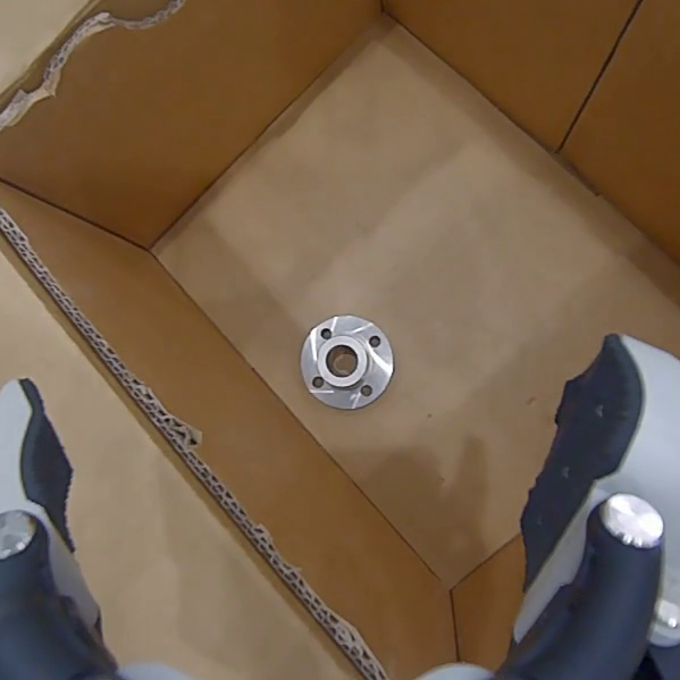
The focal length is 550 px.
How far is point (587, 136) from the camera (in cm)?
27.5
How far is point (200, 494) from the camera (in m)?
0.182
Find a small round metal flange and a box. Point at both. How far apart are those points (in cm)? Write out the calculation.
Small round metal flange: pixel (347, 361), depth ≈ 32.8 cm
Box: pixel (504, 70), depth ≈ 28.7 cm
Difference in the image plane ≈ 17.9 cm
Depth difference = 32.8 - 28.7 = 4.1 cm
Total distance = √(difference in the image plane² + depth difference²) = √(17.9² + 4.1²) = 18.4 cm
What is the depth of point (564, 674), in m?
0.064
